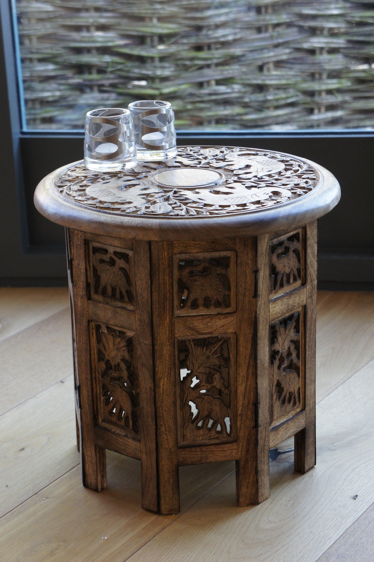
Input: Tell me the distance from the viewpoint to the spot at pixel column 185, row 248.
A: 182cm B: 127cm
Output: B: 127cm
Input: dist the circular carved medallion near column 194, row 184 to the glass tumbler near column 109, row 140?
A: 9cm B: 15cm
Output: B: 15cm
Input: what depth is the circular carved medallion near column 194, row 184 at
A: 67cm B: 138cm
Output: B: 138cm
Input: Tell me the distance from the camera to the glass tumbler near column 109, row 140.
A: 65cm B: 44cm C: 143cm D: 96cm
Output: C: 143cm
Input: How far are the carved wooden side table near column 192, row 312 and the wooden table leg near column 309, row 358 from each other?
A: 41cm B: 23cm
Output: B: 23cm
